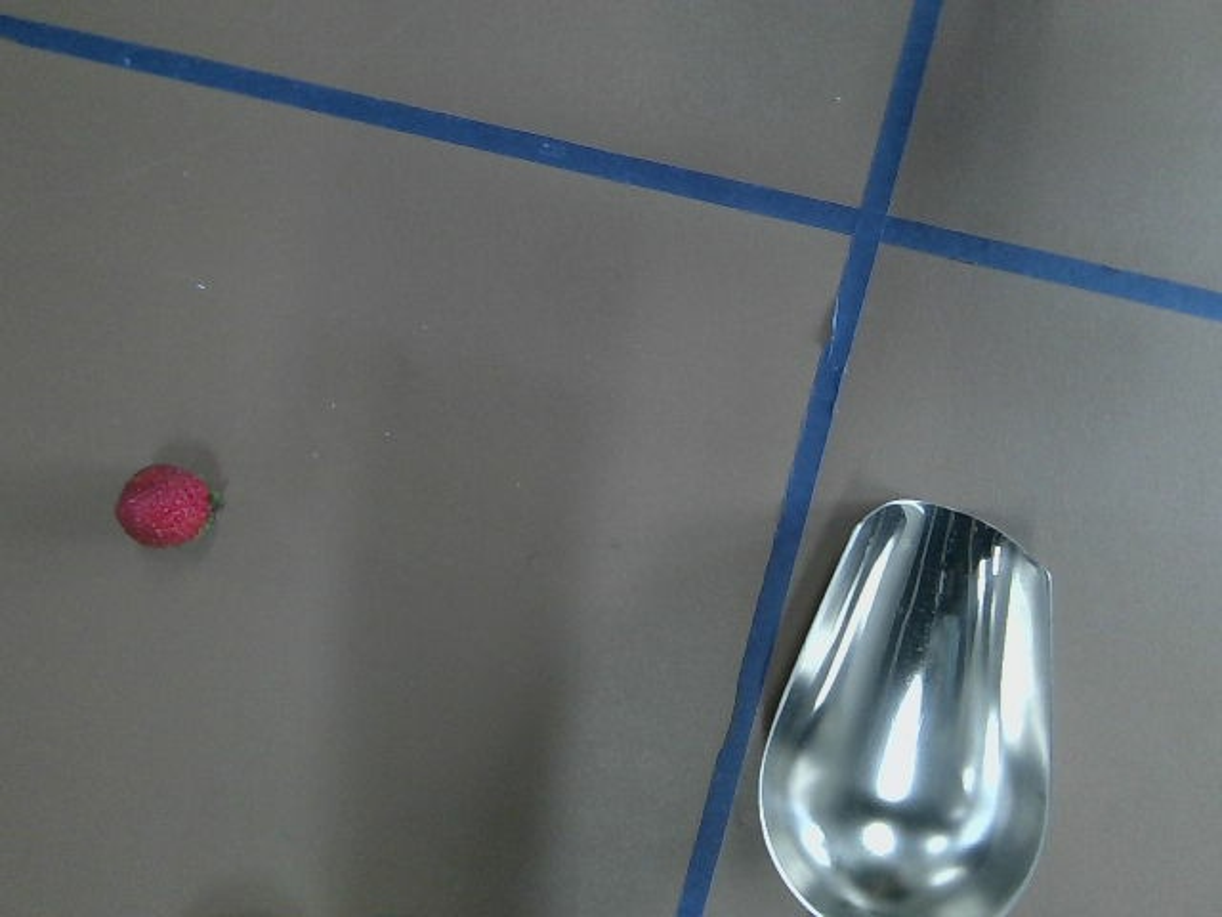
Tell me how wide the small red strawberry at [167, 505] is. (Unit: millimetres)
Roughly 31 millimetres
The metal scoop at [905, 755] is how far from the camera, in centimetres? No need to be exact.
Roughly 31 centimetres
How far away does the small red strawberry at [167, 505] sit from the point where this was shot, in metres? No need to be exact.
Roughly 0.32 metres
